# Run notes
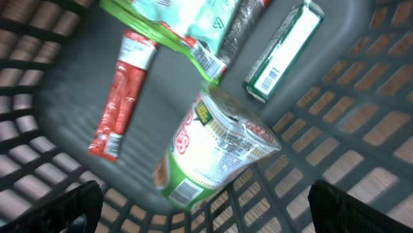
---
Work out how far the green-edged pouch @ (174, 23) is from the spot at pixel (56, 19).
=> ~10.2 cm.
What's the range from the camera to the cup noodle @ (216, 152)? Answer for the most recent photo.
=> ~16.2 cm.
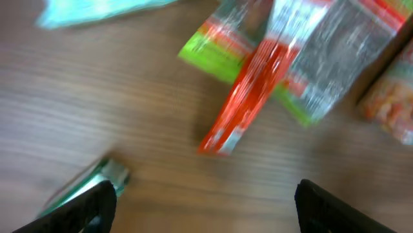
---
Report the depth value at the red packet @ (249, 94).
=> ~16.7 cm.
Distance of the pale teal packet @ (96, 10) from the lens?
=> ~14.6 cm.
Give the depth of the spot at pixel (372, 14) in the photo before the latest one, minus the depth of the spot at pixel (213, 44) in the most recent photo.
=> 3.9 cm.
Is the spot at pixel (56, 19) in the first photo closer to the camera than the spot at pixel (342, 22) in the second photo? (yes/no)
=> No.
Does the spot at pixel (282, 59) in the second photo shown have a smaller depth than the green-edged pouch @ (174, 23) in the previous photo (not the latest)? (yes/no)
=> Yes.
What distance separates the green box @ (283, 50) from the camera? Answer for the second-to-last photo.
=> ~19.6 cm.
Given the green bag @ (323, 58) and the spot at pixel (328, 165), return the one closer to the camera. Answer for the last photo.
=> The green bag @ (323, 58).
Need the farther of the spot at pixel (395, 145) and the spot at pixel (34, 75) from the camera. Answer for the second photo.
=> The spot at pixel (395, 145).
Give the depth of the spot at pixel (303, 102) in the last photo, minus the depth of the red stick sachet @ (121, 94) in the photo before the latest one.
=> -3.4 cm.
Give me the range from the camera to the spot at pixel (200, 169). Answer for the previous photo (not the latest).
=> ~17.0 cm.
